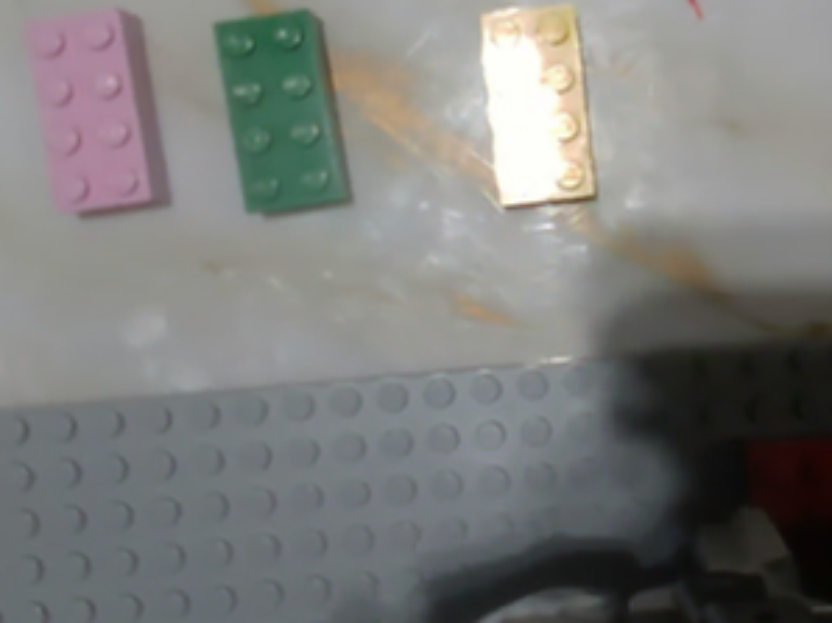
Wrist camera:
| the green brick at x=269, y=46 measured width | 1.7 centimetres. |
